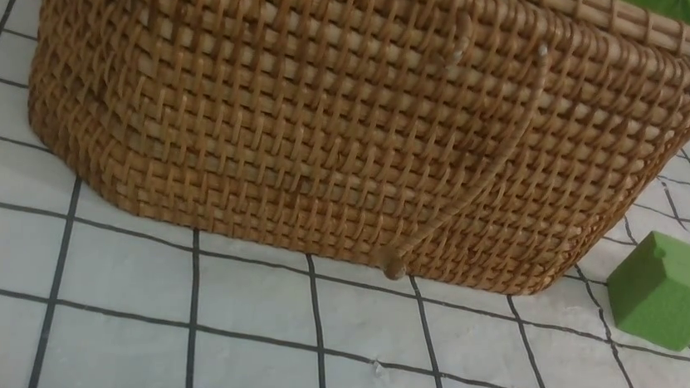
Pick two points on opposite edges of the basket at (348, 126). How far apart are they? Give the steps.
True size ≈ 24.2 cm
Opposite edges: (44, 144), (685, 144)
Size in pixels = 685 − 44 = 641 px
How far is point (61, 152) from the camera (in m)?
0.293
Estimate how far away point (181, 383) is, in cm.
24.7
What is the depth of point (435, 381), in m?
0.287
